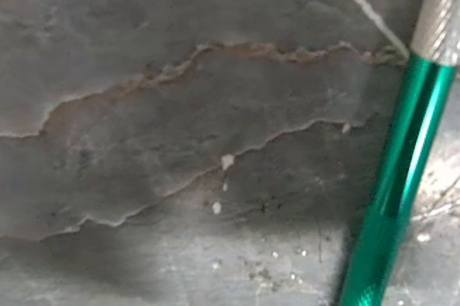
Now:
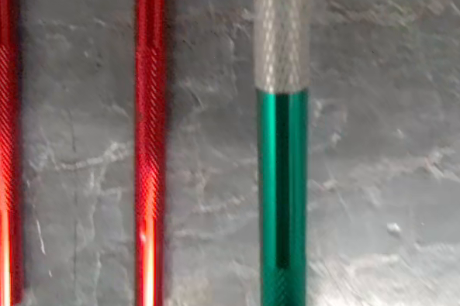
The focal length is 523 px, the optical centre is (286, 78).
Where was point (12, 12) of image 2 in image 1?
out of view
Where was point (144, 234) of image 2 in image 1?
out of view
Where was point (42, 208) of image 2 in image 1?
out of view
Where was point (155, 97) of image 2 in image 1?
out of view
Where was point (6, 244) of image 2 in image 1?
out of view
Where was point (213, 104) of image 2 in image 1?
out of view
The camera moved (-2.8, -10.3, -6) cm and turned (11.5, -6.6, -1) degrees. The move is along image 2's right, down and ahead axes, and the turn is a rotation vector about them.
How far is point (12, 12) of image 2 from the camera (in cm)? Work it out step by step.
Match in image 1: out of view, so can't triangulate
Estimated depth ≈ 12.4 cm
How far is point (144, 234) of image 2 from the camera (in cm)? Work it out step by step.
Match in image 1: out of view, so can't triangulate
Estimated depth ≈ 12.9 cm
